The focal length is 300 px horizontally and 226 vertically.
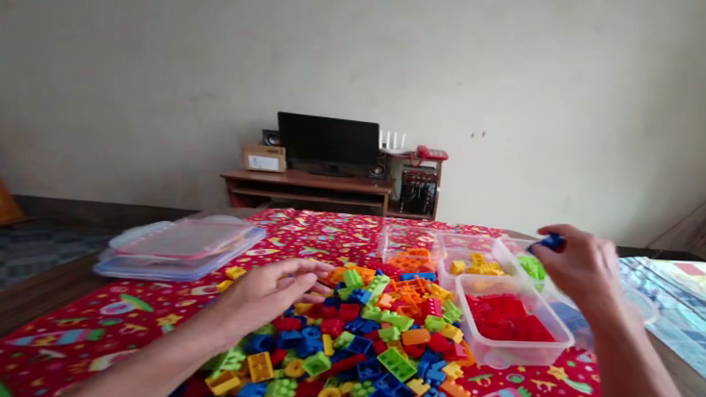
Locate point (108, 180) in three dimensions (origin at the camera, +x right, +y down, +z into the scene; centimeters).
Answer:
(-144.9, -9.3, 244.3)

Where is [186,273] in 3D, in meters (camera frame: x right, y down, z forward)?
(-0.244, 0.154, 0.517)

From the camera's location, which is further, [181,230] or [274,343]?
[181,230]

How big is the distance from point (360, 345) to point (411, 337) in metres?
0.056

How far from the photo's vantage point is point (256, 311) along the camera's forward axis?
24.6cm

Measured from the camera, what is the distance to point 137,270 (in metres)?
0.512

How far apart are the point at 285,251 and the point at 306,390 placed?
1.259ft

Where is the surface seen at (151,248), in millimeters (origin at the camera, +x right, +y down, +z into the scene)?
(-293, 108, 542)

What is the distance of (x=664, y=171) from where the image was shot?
1658 mm

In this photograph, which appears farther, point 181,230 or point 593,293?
point 181,230

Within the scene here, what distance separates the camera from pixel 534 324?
320mm

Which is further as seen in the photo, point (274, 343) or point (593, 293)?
point (274, 343)

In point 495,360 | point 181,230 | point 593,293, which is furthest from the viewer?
point 181,230

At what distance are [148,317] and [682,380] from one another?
687mm

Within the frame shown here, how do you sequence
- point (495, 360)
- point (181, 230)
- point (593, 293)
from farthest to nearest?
point (181, 230) → point (495, 360) → point (593, 293)

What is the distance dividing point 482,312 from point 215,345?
0.318m

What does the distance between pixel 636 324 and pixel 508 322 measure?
0.184m

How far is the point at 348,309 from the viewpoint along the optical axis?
34.6cm

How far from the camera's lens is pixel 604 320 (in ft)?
0.587

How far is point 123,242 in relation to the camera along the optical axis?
22.15 inches

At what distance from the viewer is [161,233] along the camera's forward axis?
1.943 feet

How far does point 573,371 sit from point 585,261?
0.209 metres

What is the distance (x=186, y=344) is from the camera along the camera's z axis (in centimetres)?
21.9
